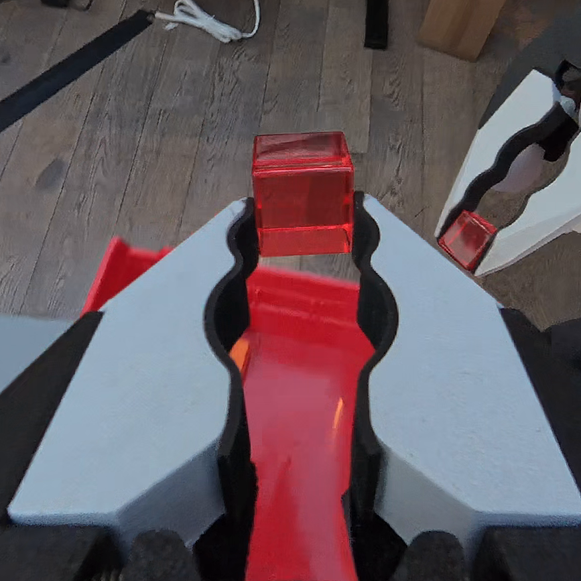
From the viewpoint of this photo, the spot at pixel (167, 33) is 170 centimetres away.
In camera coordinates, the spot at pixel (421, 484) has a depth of 7 centimetres.
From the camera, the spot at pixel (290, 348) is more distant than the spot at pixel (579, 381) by 36 centimetres.
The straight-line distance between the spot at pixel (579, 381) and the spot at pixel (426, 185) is 154 centimetres.
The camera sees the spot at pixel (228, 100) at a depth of 162 centimetres.
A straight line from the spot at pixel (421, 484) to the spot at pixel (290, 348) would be 38 centimetres long.
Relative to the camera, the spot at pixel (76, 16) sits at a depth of 170 centimetres.
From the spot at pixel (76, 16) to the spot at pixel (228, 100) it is 59 centimetres.
